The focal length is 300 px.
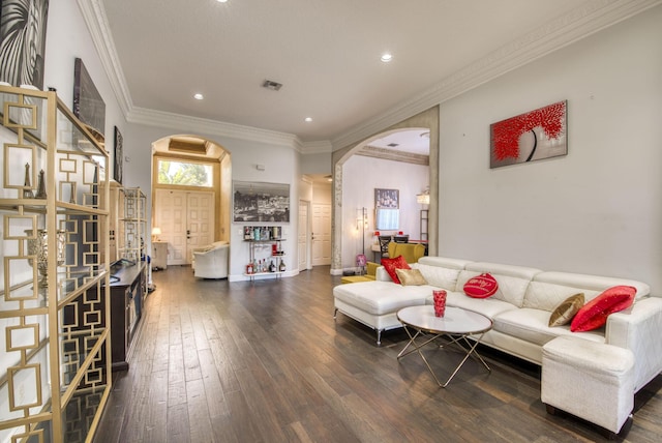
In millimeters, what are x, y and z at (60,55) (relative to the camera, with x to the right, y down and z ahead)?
(-2107, -1293, 2340)

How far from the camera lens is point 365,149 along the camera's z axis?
8.39m

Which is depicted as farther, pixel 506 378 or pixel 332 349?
pixel 332 349

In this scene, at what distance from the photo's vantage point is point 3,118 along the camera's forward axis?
4.33 ft

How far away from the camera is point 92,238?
2.74 m

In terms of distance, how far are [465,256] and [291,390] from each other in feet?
9.93

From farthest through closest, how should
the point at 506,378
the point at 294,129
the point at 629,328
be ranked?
the point at 294,129
the point at 506,378
the point at 629,328

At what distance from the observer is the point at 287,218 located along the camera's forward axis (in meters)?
7.36

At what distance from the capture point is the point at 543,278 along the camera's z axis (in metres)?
3.12

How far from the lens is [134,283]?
369 cm

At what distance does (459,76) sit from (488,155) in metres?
1.23

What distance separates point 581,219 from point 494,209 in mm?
934

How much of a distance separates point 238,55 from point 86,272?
303 centimetres

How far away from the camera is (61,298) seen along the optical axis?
1673 millimetres

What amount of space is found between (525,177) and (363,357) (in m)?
2.80

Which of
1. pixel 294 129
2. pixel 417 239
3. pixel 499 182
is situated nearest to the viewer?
pixel 499 182

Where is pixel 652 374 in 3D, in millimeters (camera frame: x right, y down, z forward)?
(2537, 1205, 2373)

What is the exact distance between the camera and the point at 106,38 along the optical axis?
11.1 ft

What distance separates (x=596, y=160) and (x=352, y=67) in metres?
3.02

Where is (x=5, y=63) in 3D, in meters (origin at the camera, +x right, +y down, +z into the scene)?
(-1.56, -0.76, 1.44)

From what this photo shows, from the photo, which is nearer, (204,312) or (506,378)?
(506,378)

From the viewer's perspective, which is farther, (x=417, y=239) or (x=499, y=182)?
(x=417, y=239)

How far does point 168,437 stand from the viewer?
6.16ft
